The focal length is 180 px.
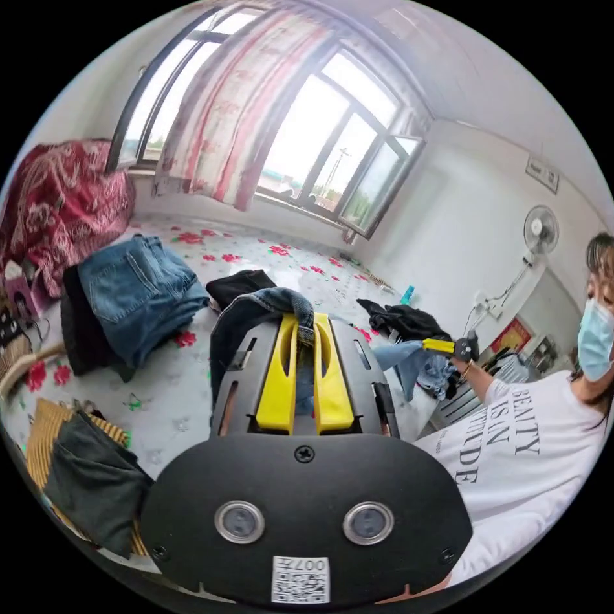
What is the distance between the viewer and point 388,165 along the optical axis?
1.74 metres

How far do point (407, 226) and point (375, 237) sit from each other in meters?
0.47

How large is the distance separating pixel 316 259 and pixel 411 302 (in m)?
1.21

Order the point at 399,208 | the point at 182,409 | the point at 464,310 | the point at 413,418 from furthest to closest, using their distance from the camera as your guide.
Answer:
1. the point at 399,208
2. the point at 464,310
3. the point at 413,418
4. the point at 182,409

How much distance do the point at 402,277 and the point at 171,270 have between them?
7.362ft

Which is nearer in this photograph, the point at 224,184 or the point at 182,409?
the point at 182,409

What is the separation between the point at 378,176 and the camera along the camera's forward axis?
6.129 ft

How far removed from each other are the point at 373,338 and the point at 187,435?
1047 millimetres

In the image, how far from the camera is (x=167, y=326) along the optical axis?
15.71 inches

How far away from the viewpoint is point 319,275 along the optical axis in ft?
4.90

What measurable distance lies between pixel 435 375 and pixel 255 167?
2.03m

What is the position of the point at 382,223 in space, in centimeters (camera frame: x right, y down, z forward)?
(99.9, -112.4, 217.3)

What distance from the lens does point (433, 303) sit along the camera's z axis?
173.8 cm

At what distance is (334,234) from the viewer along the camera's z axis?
2.14m

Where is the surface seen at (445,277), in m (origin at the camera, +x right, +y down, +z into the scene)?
(1.498, -0.336, 1.617)

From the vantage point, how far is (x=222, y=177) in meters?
1.17

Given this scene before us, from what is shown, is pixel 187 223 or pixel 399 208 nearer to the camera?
pixel 187 223

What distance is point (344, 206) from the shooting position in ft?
7.12

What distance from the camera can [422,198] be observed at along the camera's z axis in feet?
5.60

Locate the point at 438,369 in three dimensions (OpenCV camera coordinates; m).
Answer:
(0.845, 0.396, 0.940)

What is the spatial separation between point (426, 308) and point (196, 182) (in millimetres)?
2530

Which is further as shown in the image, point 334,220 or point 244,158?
point 334,220

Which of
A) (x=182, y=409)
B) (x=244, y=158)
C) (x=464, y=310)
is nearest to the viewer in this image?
(x=182, y=409)
